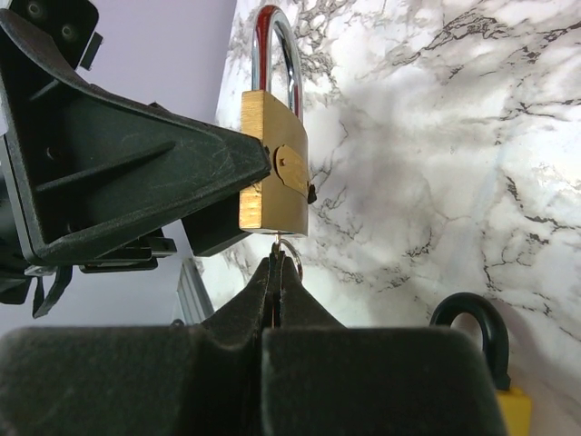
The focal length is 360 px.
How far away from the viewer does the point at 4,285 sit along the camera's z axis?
0.626 feet

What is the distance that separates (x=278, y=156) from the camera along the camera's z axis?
5.20 inches

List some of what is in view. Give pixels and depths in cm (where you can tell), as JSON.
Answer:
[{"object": "tiny slim grey metal key", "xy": [276, 243]}, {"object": "small yellow-and-black padlock", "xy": [497, 380]}, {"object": "thin wire ring", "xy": [290, 255]}, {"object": "plain brass padlock", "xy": [276, 163], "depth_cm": 13.0}]

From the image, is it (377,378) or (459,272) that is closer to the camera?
(377,378)

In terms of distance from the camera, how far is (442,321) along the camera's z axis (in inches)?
5.58

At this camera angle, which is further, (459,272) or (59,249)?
(459,272)

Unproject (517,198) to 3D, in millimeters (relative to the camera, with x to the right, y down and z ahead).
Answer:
(83, -8, 131)

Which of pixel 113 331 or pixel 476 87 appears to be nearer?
pixel 113 331

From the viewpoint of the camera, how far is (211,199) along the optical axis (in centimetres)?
12.1

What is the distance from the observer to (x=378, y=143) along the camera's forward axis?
0.676 ft

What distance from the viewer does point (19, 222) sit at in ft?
0.388

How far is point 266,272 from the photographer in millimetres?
124

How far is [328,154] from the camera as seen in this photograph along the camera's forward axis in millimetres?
254

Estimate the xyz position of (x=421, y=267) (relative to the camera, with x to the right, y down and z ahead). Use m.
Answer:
(0.061, 0.022, 0.167)

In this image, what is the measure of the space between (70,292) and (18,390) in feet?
2.294

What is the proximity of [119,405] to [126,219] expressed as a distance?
0.320 feet

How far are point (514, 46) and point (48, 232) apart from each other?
0.184 metres

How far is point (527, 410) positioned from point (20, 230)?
0.175m
